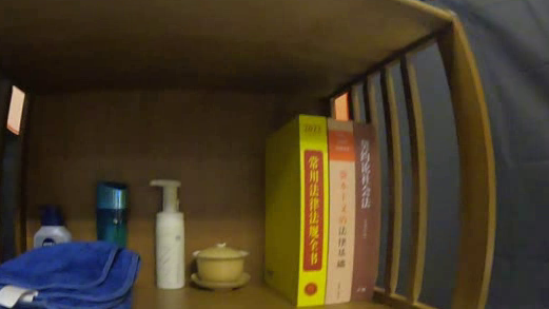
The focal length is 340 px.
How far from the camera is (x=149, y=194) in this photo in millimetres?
576

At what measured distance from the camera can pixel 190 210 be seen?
588mm

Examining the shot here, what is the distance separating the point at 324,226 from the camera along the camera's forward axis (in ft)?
1.492

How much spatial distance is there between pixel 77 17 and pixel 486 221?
48.8 cm

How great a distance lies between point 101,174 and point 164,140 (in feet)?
0.440

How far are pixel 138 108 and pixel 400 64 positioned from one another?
45.3 centimetres

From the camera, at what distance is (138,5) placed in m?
0.324

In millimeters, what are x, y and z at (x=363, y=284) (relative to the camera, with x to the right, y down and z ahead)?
(132, 204, 450)

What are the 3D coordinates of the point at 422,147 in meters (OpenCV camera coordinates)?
(0.193, -0.019, 0.427)

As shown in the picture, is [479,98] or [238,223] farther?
[238,223]

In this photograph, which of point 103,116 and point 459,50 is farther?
point 103,116

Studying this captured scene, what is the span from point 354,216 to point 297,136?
14.9 cm

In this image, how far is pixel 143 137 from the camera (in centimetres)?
59.5

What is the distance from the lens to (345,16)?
366 mm

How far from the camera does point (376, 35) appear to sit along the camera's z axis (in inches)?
15.96

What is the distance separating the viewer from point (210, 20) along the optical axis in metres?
0.380

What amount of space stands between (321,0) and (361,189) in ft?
0.958

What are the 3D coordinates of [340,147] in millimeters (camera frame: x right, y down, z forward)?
(94, -14, 484)

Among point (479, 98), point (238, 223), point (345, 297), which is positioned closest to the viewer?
point (479, 98)

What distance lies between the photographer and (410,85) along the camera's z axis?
0.437 metres

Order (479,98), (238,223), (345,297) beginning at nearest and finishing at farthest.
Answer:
(479,98), (345,297), (238,223)

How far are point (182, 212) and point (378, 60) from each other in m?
0.434
